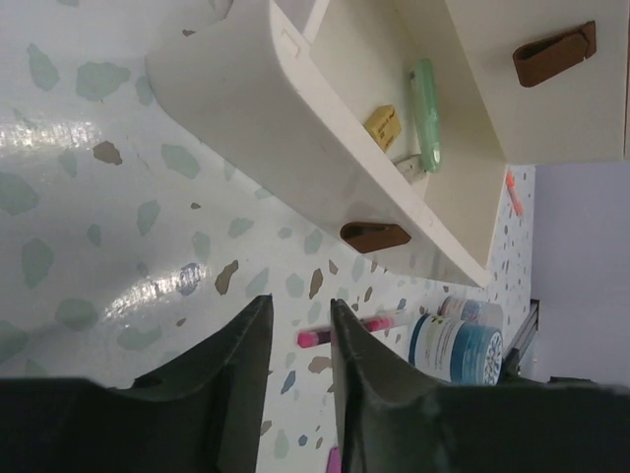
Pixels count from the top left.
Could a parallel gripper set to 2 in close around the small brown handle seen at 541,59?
yes
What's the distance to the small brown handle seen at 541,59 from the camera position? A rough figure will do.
Somewhere near 0.20 m.
